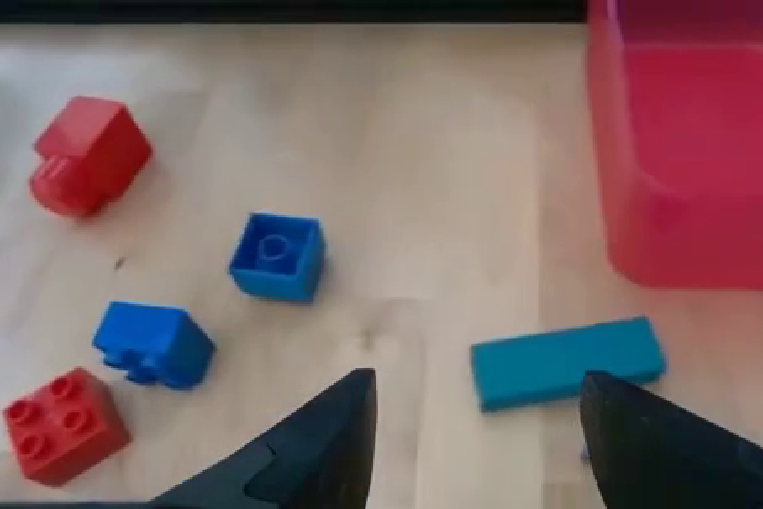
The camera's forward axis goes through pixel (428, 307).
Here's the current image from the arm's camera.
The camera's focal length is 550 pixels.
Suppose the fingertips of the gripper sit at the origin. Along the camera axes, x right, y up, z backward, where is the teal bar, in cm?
(4.4, -0.2, -9.8)

